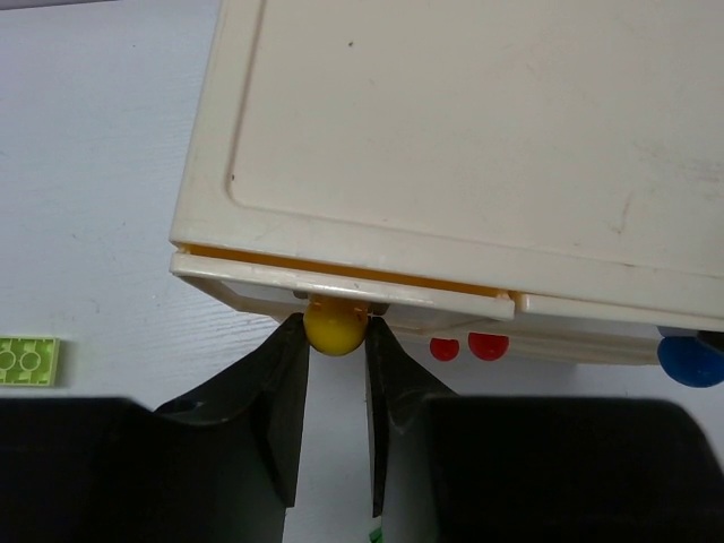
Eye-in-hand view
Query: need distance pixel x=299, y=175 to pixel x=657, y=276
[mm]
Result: Approximately 83 mm
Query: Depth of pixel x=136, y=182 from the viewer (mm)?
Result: Approximately 340 mm
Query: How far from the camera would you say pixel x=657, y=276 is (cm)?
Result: Approximately 9.9 cm
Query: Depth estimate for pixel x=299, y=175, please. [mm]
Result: Approximately 97 mm
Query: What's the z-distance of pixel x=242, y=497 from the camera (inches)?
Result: Approximately 2.7 in
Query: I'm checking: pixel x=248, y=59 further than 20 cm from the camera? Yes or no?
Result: No
